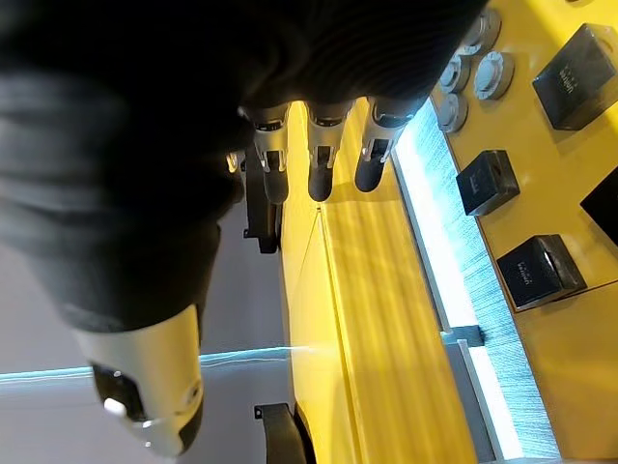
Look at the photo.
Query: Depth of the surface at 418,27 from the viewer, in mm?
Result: 60 millimeters.
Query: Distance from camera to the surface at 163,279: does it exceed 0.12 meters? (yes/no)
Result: no
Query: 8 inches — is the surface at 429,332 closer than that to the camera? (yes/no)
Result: yes
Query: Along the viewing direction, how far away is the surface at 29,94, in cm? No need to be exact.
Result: Maybe 4 centimeters.
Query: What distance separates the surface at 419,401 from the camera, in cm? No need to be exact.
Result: I'd estimate 14 centimeters.
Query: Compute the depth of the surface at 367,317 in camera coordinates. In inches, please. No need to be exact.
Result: Maybe 6 inches.
